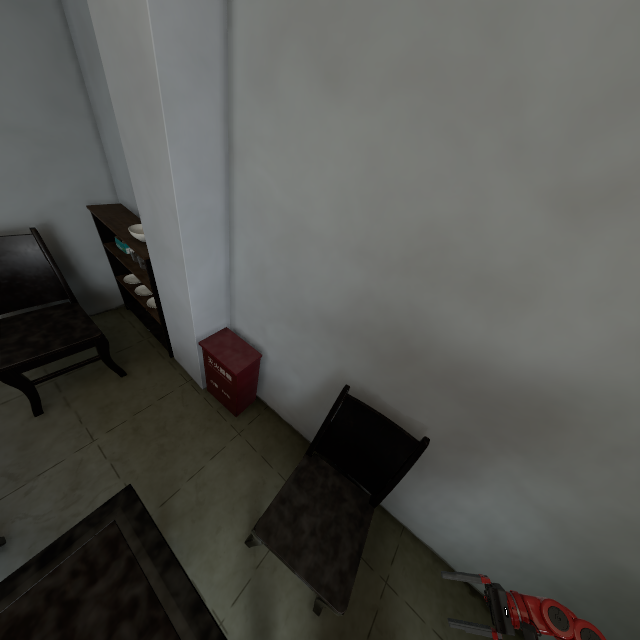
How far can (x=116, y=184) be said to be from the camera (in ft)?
5.684

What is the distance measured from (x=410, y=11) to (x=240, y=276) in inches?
45.03

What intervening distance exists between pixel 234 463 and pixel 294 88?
75.39 inches

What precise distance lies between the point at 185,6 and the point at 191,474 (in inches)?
80.84

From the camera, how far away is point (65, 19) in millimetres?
1246

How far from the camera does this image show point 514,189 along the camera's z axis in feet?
1.896

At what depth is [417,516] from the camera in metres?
1.399

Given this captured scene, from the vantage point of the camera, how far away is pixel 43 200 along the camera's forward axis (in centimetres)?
153.3

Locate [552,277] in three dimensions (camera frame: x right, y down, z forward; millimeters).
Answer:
(591, -108, 608)

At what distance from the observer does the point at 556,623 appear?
0.569 m

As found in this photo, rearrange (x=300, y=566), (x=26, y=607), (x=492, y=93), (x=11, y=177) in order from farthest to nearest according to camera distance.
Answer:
1. (x=11, y=177)
2. (x=300, y=566)
3. (x=26, y=607)
4. (x=492, y=93)

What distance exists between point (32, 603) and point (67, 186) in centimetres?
209.6

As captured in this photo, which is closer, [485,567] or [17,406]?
[485,567]

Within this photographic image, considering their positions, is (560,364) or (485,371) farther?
(485,371)

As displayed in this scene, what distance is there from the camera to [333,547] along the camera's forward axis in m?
1.026

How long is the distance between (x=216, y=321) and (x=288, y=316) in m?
0.579

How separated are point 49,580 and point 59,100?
2.218 m

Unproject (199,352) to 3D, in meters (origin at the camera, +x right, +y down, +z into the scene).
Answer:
(-0.803, 0.217, 1.595)

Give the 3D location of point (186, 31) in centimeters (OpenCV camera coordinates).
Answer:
(-40.7, -88.0, 73.0)

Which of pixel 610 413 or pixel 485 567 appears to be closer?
pixel 610 413

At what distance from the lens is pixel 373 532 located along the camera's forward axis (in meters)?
1.468

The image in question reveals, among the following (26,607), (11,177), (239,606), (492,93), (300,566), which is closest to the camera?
(492,93)

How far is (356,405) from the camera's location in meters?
1.100
